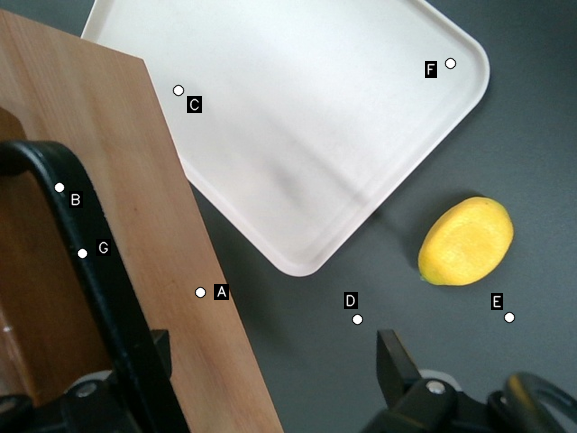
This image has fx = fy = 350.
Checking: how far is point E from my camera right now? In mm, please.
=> around 310 millimetres
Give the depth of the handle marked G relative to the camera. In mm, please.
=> around 101 millimetres
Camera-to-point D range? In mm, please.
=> around 361 millimetres
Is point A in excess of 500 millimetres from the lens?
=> no
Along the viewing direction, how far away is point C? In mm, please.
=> around 379 millimetres
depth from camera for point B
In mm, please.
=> around 100 millimetres
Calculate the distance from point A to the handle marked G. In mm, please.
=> around 100 millimetres
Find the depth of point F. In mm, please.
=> around 286 millimetres
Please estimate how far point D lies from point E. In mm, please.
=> around 139 millimetres
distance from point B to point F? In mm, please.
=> around 296 millimetres
